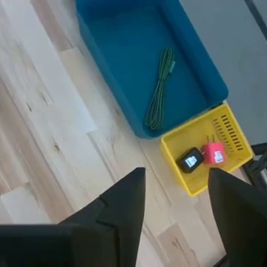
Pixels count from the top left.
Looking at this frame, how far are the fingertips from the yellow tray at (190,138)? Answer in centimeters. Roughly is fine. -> Close to 37 centimeters.
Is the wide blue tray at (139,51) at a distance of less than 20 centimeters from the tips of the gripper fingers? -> no
